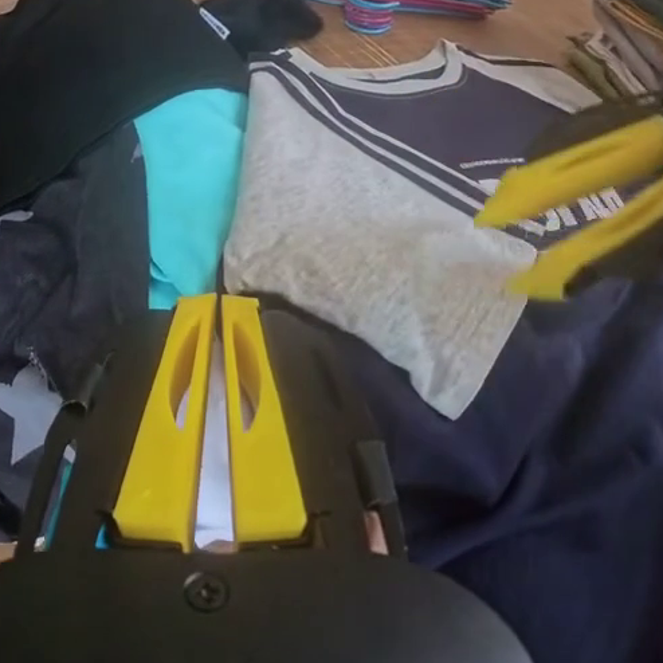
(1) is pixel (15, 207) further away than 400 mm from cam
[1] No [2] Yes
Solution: 1
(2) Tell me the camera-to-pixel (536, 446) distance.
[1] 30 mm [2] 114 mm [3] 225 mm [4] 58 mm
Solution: 3
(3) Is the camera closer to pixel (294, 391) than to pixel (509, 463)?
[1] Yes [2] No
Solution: 1
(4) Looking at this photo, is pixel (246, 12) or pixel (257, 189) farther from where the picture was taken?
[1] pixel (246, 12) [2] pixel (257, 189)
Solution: 1
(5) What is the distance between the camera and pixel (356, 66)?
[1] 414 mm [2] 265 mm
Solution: 1
